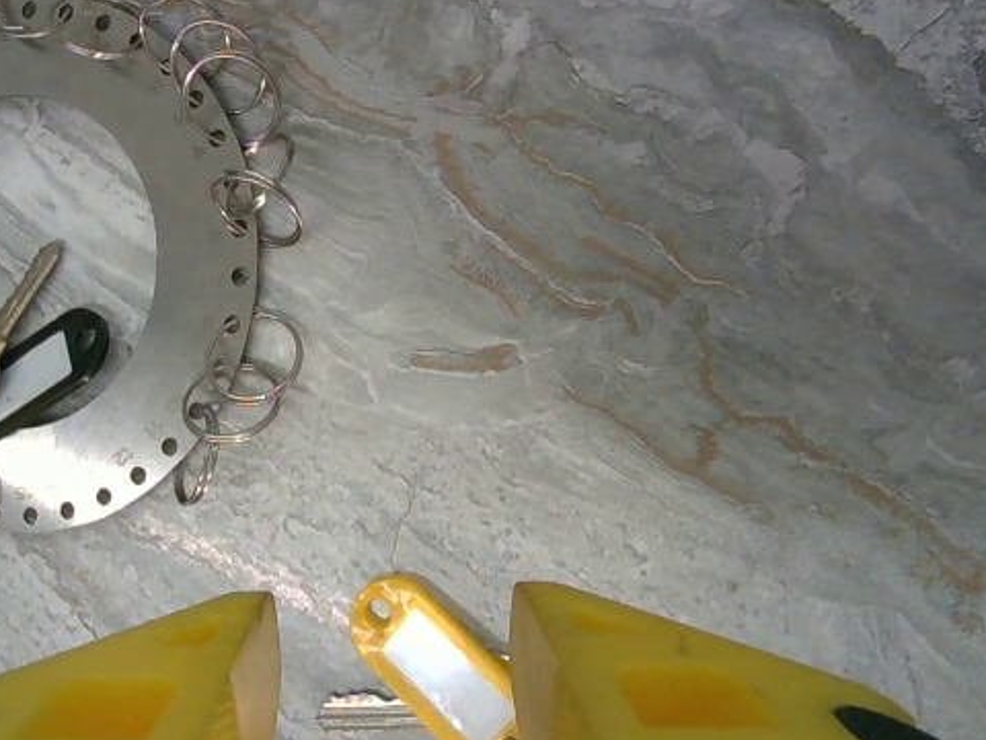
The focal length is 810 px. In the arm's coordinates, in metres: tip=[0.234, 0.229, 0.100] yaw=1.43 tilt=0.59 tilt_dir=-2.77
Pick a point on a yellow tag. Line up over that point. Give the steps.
Yellow tag: at (438, 673)
Where the gripper would land: (515, 508)
Error right in the picture ≈ -0.017 m
Error up in the picture ≈ -0.036 m
Picture right, in the arm's axes = (cos(yaw), sin(yaw)) = (cos(1.43), sin(1.43)) = (0.140, 0.990)
Picture up, in the arm's axes = (-sin(yaw), cos(yaw)) = (-0.990, 0.140)
Move = error right × picture right + error up × picture up = -0.017 × (0.140, 0.990) + (-0.036) × (-0.990, 0.140) = (0.033, -0.022) m
Target = tip + move = (0.234, 0.229) + (0.033, -0.022) = (0.267, 0.207) m
Length of the move = √(0.033² + (-0.022)²) = 0.040 m
Already lined up (within 0.02 m)? 0.040 ≥ 0.02, so no
